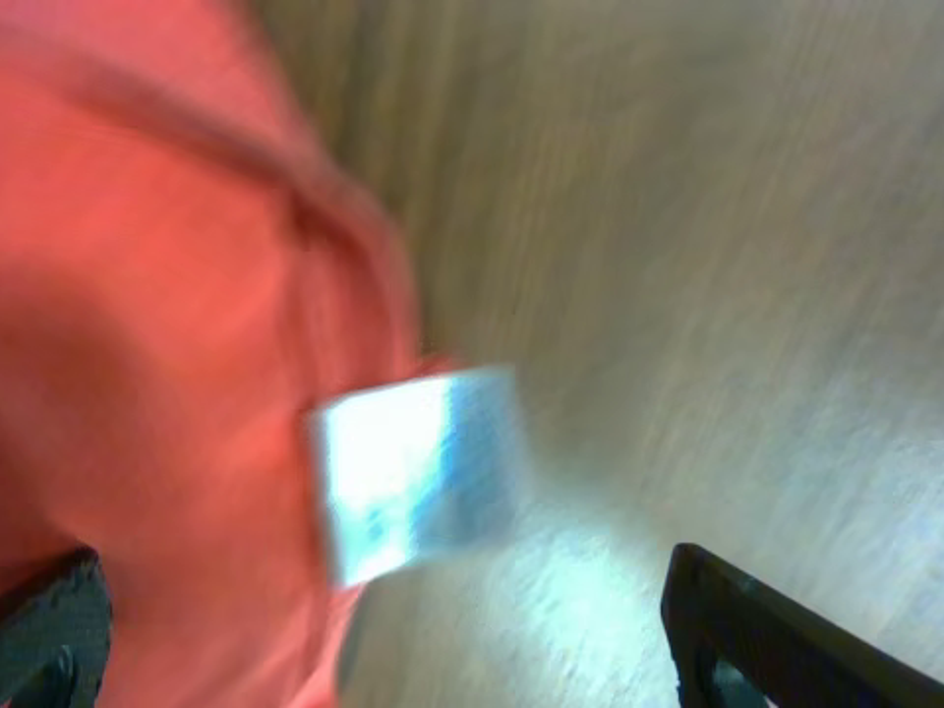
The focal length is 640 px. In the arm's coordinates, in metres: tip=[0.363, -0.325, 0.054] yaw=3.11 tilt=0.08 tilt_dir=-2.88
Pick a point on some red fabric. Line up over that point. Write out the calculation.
Red fabric: pixel (85, 274)
Spot straight below the gripper: (368, 393)
Gap right in the image ≈ -0.053 m
Gap up in the image ≈ 0.034 m
Image right, in the arm's axes = (cos(yaw), sin(yaw)) = (cos(3.11), sin(3.11)) = (-1.000, 0.032)
Image up, in the arm's axes = (-sin(yaw), cos(yaw)) = (-0.032, -1.000)
Move = gap right × image right + gap up × image up = -0.053 × (-1.000, 0.032) + 0.034 × (-0.032, -1.000) = (0.052, -0.036) m
Target = tip + move = (0.363, -0.325) + (0.052, -0.036) = (0.415, -0.361) m
Distance to move = √(0.052² + (-0.036)²) = 0.063 m
Already lined up (within 0.02 m)? 0.063 ≥ 0.02, so no
